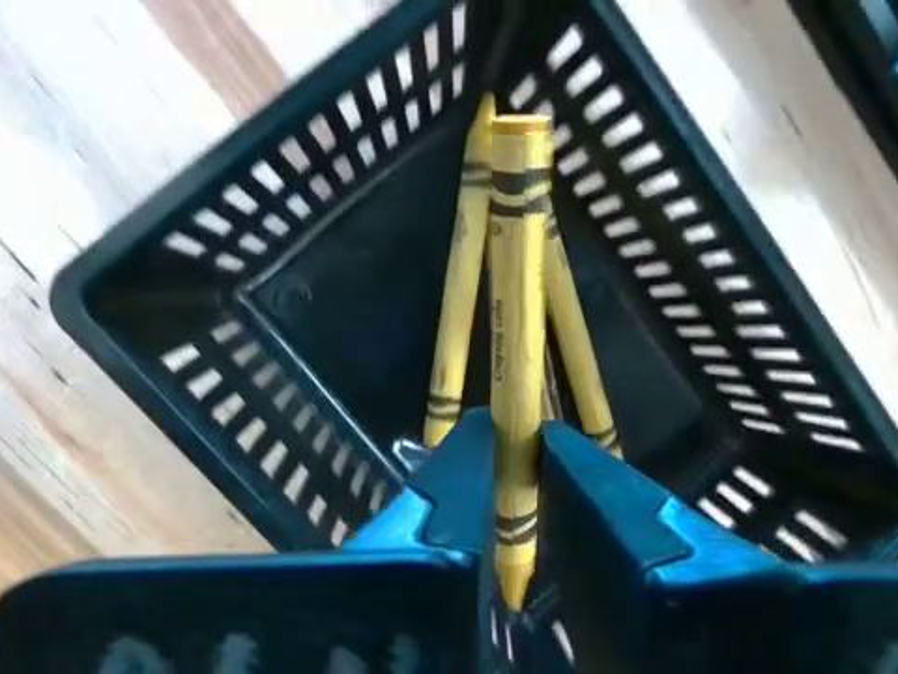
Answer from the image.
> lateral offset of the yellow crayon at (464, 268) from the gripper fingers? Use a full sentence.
Laterally, the yellow crayon at (464, 268) lies away from the gripper tips by 1.3 cm left.
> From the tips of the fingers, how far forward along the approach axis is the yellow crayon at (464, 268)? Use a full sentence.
For the fingertips to be even with the yellow crayon at (464, 268), the arm must advance 5.8 cm.
